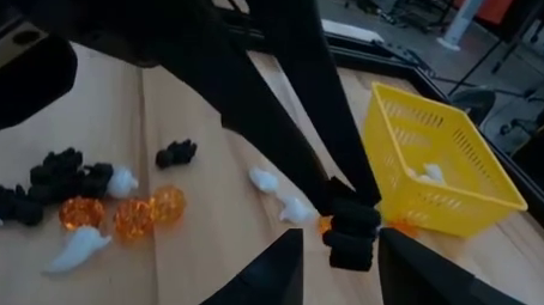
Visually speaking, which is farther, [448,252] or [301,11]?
[448,252]

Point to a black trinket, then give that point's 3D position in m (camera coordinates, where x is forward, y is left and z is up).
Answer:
(351, 235), at (0.089, -0.019, -0.019)

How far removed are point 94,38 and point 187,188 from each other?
20.0 cm

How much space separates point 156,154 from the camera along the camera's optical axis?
0.986 ft

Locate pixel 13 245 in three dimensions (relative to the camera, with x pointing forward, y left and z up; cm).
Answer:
(21.2, 13.6, -5.0)

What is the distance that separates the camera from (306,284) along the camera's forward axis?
0.804 ft

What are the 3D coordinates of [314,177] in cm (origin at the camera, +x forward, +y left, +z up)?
(9.2, -1.0, -0.6)

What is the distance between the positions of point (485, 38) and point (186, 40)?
18.237ft

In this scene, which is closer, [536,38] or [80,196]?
[80,196]

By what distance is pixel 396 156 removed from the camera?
30.0 cm

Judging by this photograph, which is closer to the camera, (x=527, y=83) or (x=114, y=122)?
(x=114, y=122)

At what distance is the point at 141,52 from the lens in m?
0.09

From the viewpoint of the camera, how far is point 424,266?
7.6 cm

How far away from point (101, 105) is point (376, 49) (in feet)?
1.39

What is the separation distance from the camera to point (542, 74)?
12.176 ft

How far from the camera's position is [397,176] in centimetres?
29.9

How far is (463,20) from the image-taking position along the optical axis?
387.2cm

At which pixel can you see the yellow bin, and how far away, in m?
[441,160], 0.406 m

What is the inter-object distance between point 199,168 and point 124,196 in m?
0.06
